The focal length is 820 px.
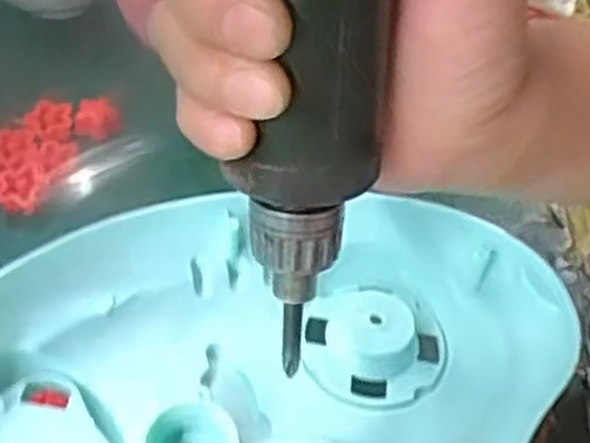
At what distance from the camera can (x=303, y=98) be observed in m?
0.190

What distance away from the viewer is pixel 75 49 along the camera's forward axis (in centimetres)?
53.7

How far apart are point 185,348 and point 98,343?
0.032m

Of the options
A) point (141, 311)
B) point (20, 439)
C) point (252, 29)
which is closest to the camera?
point (252, 29)

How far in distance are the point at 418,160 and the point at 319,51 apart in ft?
0.170

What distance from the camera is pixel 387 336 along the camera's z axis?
30.0 cm

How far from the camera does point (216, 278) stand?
0.318 metres

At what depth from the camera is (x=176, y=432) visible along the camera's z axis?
0.284 meters

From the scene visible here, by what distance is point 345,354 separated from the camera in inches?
12.01

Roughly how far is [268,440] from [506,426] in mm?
77

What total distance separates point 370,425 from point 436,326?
50 mm

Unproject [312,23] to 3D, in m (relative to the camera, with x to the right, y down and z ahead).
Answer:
(0.004, -0.044, 0.181)

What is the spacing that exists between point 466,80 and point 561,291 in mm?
120

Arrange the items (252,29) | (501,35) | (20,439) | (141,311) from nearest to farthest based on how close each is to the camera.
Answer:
(252,29) → (501,35) → (20,439) → (141,311)

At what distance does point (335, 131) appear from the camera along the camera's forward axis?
0.194 m

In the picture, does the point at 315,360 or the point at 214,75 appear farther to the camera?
the point at 315,360

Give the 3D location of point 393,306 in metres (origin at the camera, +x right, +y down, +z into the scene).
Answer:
(0.036, 0.031, 0.311)

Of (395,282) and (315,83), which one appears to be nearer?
(315,83)

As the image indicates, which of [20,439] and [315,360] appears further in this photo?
[315,360]

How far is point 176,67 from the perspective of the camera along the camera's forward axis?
19.2 centimetres

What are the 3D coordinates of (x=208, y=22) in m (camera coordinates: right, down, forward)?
(-0.019, -0.044, 0.179)

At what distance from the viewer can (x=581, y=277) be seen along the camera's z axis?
39.8cm
